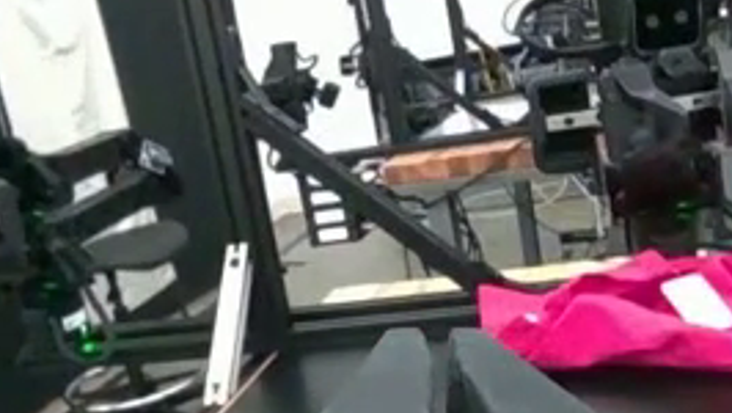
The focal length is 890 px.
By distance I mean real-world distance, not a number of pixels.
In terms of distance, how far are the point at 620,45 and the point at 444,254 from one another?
9.27 inches

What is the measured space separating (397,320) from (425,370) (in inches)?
28.74

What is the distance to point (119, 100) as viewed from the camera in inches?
141.85

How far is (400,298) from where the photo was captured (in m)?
0.844

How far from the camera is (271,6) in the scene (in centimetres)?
387.6

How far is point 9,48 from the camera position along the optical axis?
10.771 ft

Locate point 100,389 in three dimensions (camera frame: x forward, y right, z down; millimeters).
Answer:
(3011, -895, 617)

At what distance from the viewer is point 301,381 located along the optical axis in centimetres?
74.8

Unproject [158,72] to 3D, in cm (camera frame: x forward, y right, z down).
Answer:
(360.8, -83.3, -53.3)

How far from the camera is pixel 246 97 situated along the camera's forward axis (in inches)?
31.07

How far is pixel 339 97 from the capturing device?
2.384 m

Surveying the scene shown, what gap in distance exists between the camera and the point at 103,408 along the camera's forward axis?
2905 millimetres

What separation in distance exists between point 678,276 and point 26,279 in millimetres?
613

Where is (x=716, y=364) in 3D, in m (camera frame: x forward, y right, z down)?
(0.599, 0.235, 0.106)

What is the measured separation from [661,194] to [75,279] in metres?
0.574

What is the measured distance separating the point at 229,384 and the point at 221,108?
23.8cm

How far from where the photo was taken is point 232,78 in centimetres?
78.7
